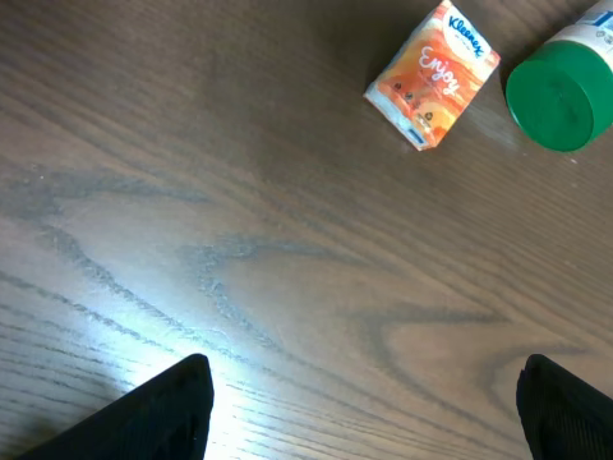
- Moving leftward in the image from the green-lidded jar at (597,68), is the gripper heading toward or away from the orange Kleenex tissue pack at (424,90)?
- Toward.
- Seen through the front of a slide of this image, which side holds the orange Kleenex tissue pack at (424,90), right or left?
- Right.
